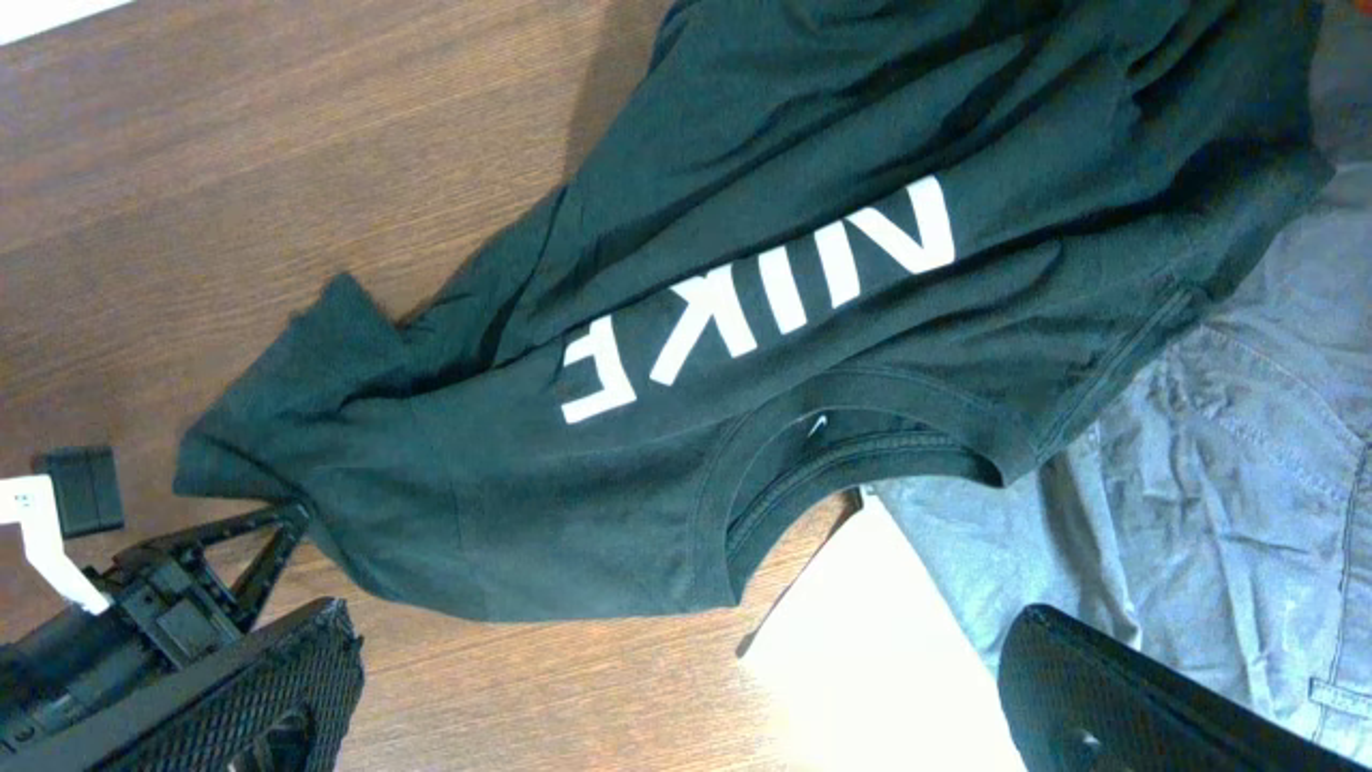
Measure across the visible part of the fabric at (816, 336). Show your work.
True size ≈ 27.5 cm
Opposite edges: (630, 104), (926, 473)
Size in the image = √((926 - 630)² + (473 - 104)²) = 473 px
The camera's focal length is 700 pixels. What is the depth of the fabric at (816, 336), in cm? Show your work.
Distance = focal length · true size / size in the image = 700 · 27.5 / 473 = 40.7 cm
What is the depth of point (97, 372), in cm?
46.1
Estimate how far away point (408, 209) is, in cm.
45.7
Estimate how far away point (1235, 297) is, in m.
0.376
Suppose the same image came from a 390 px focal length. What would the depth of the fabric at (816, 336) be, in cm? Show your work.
Distance = focal length · true size / size in the image = 390 · 27.5 / 473 = 22.7 cm
